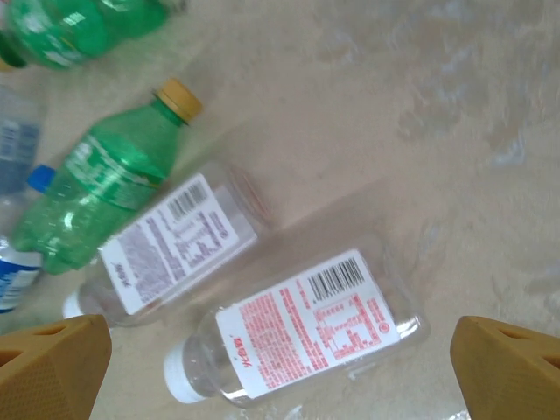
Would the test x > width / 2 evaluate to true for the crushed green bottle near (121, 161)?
no
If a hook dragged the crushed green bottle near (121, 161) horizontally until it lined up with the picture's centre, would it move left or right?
right
